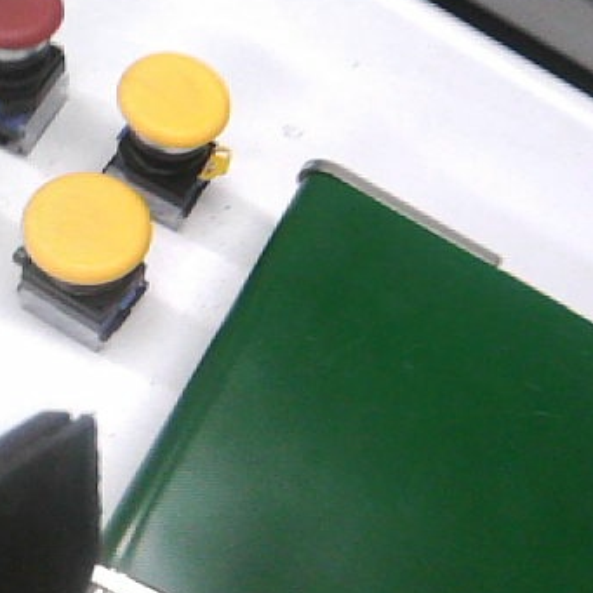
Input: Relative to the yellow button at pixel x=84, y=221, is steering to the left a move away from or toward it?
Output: toward
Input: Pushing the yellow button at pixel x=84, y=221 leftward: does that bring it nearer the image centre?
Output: no
